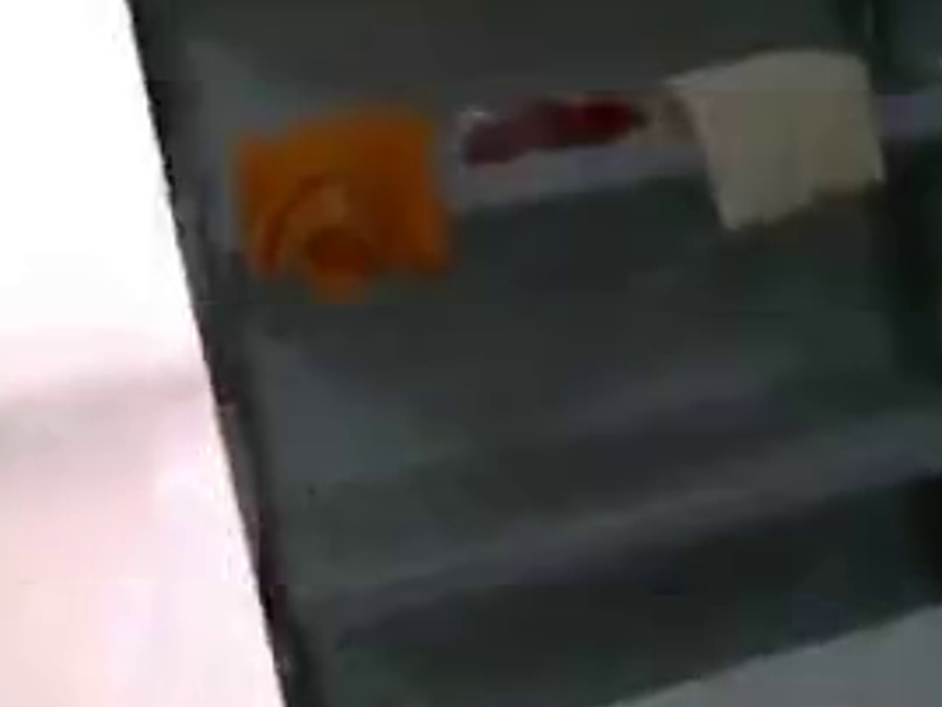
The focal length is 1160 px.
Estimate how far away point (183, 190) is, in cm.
91.0
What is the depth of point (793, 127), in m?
1.16
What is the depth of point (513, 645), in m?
1.53
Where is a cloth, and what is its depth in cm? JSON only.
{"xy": [775, 106], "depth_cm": 115.0}
